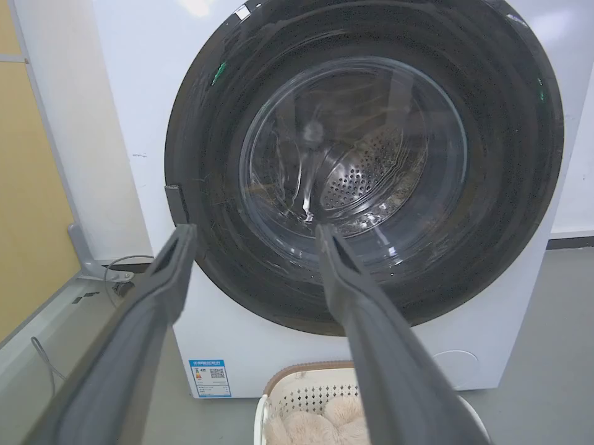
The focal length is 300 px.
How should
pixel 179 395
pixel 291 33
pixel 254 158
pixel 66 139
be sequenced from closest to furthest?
pixel 291 33
pixel 254 158
pixel 179 395
pixel 66 139

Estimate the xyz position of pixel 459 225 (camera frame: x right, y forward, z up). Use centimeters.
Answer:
(22.3, 44.5, -0.4)

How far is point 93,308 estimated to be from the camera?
0.945 m

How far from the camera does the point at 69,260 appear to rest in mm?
945

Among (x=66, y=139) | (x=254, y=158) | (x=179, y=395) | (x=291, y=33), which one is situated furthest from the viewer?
(x=66, y=139)

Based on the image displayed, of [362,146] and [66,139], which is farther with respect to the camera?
[66,139]

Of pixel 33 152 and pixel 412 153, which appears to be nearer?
pixel 412 153

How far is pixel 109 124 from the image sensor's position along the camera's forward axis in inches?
34.06

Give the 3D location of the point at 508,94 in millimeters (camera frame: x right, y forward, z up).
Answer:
(240, 360, 146)

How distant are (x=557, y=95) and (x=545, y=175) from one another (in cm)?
9.5

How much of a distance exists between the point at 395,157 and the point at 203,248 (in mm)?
312

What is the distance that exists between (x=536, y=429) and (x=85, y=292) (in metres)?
1.283

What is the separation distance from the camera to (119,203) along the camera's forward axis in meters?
0.978

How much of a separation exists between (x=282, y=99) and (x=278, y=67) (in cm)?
4.6

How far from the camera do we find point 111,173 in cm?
93.2

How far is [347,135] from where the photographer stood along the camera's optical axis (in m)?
0.444

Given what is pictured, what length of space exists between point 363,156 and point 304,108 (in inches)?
4.59

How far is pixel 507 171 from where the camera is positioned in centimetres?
40.2

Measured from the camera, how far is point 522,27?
30.8 centimetres

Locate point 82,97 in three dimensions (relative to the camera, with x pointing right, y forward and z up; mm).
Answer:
(-644, 826, 376)

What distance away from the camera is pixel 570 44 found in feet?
1.215

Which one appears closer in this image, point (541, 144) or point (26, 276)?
point (541, 144)

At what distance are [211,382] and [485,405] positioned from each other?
54.0cm
